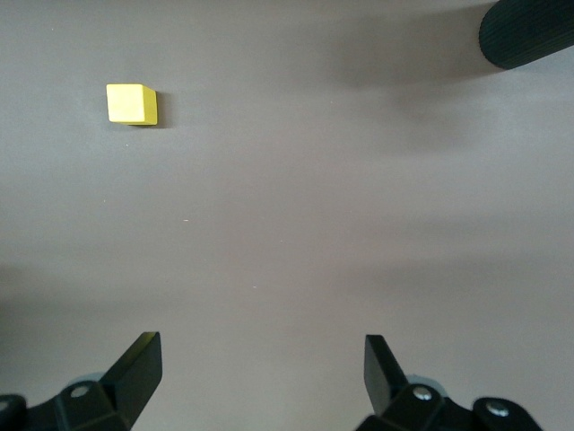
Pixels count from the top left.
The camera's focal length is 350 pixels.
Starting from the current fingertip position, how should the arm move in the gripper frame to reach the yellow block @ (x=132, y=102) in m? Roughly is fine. 0.20 m left, 0.18 m up and 0.33 m forward, gripper frame.
